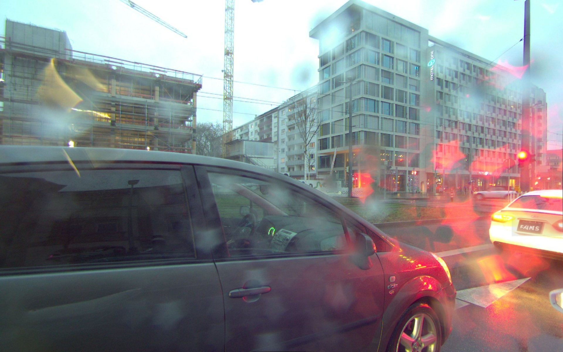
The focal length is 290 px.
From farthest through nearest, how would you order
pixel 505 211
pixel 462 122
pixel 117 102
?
pixel 462 122 → pixel 117 102 → pixel 505 211

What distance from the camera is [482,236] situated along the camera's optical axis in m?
5.76

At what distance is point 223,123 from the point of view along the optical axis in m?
66.6

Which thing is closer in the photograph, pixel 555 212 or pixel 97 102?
pixel 555 212

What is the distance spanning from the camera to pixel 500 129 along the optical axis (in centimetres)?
7785

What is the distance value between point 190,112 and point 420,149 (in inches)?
1928

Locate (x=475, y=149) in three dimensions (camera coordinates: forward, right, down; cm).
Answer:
(7198, 4792, -691)

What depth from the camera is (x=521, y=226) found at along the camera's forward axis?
207 inches

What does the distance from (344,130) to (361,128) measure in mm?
4367

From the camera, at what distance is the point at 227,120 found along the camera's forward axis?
6677 cm

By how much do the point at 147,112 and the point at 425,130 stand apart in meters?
55.9

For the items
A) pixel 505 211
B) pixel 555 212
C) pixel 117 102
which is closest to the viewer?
pixel 555 212

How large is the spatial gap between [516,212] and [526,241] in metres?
0.52

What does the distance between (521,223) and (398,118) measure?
60419 mm

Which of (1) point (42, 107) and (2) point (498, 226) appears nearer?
(2) point (498, 226)

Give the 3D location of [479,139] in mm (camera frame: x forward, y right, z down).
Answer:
(72910, 49395, -9408)

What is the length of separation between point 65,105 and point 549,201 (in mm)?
44076

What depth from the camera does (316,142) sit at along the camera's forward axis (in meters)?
74.4

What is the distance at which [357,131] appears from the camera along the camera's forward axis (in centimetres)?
5577

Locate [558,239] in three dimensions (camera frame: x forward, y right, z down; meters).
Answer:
(4.81, 4.58, 0.98)

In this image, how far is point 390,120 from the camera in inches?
2336

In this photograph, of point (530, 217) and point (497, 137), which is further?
point (497, 137)

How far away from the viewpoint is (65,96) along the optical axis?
38.1 m
